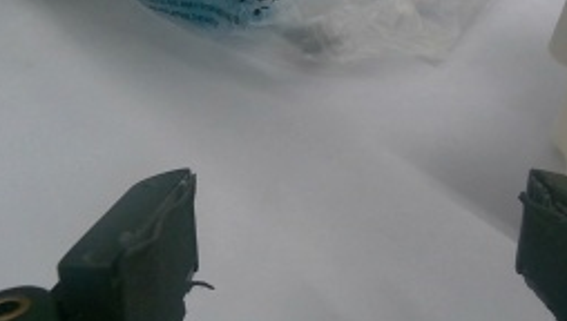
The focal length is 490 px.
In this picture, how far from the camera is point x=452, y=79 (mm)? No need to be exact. 234mm.
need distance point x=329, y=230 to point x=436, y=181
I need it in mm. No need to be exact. 49mm.
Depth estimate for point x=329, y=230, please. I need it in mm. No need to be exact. 181mm.
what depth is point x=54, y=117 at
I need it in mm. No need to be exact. 236mm.
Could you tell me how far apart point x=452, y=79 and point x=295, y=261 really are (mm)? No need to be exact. 125mm.
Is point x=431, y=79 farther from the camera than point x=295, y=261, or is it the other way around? Point x=431, y=79.
